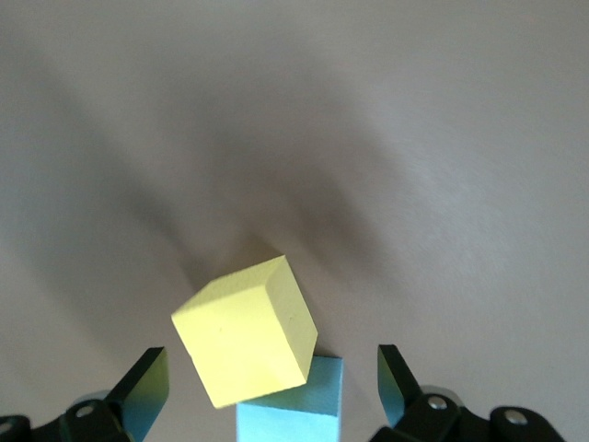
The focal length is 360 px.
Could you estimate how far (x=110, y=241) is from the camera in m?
0.267

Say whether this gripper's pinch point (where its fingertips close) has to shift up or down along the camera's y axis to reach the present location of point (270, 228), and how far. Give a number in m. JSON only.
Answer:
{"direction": "up", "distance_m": 0.055}

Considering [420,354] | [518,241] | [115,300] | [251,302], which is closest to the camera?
[251,302]

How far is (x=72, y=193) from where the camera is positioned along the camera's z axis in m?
0.266

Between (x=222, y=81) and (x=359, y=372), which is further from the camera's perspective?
(x=359, y=372)

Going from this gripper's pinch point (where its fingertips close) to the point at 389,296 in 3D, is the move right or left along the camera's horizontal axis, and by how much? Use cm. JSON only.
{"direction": "right", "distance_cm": 7.3}

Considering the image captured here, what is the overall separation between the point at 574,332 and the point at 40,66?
400 millimetres

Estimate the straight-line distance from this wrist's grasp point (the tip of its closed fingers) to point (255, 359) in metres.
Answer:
0.033

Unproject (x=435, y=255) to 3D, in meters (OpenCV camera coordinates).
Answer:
(0.089, 0.021, 0.227)

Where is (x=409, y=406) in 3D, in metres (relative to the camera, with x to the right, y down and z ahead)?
(0.035, 0.058, 0.111)

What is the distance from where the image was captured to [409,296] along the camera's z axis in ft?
0.770

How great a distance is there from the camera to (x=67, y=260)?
27.7 cm

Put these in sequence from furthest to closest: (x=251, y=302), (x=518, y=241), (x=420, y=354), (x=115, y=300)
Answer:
(x=115, y=300) > (x=420, y=354) > (x=518, y=241) > (x=251, y=302)

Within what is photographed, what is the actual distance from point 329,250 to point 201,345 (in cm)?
10.0

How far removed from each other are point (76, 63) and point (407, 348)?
0.990 feet

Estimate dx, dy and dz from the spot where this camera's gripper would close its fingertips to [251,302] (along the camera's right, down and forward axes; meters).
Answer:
(-0.013, -0.018, 0.024)

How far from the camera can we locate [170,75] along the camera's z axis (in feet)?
0.775

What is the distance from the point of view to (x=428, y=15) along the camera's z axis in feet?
0.665

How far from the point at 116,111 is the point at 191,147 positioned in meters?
0.061

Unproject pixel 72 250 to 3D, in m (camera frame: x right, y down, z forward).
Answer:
(-0.175, 0.022, 0.275)

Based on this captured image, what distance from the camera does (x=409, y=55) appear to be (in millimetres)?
209

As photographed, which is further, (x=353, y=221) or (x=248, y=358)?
(x=353, y=221)

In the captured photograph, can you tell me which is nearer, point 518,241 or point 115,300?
point 518,241

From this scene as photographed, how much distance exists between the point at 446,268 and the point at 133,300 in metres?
0.228

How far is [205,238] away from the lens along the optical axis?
25.3cm

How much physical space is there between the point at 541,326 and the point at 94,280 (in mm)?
318

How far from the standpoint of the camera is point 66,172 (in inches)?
10.36
